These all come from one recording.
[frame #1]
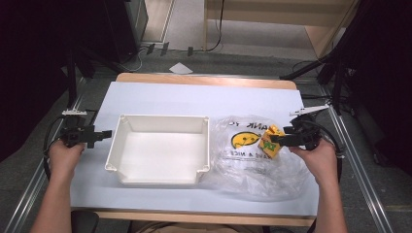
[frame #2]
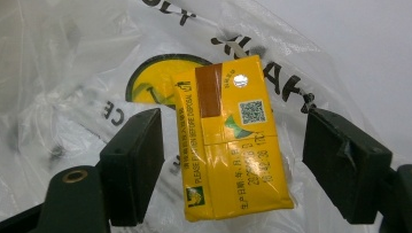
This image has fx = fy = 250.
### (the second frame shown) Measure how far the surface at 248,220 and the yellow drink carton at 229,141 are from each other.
111 mm

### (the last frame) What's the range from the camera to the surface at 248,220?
181 mm

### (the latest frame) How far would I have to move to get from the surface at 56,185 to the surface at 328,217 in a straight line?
171 mm

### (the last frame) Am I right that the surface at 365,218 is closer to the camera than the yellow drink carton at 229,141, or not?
yes

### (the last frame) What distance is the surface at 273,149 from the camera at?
93 mm

